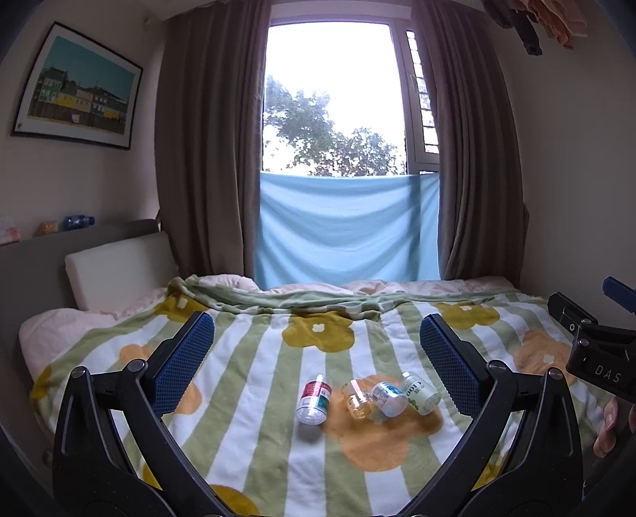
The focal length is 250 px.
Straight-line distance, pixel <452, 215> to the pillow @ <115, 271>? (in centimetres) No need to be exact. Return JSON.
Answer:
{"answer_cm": 164}
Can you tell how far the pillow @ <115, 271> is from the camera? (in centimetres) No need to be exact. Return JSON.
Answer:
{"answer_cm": 75}
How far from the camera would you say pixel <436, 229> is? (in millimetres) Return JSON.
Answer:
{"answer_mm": 1331}
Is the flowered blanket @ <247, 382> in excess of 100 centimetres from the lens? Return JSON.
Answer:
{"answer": false}
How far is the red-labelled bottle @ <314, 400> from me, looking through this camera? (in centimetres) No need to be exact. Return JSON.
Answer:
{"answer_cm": 43}
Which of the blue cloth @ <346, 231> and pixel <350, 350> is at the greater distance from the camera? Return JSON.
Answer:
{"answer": "blue cloth @ <346, 231>"}
